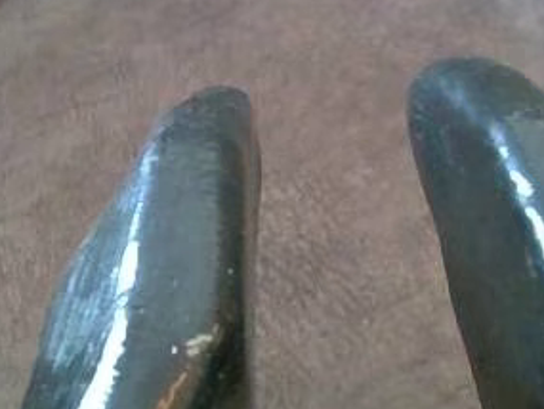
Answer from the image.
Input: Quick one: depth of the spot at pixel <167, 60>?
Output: 27.5 cm
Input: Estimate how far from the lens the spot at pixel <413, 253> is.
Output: 22.9 cm
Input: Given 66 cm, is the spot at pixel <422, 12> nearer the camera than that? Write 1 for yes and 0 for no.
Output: 1
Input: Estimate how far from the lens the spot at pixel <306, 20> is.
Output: 28.5 cm
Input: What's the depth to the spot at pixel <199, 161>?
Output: 7.0 cm
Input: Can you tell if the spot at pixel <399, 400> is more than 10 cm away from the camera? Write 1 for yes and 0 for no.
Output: 1
